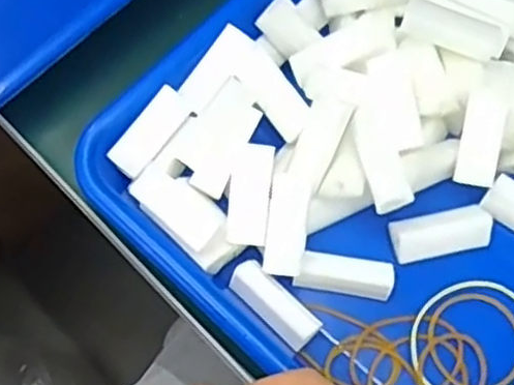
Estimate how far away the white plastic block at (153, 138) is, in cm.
35.6
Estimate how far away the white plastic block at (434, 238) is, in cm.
35.5
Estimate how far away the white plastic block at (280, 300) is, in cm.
34.2
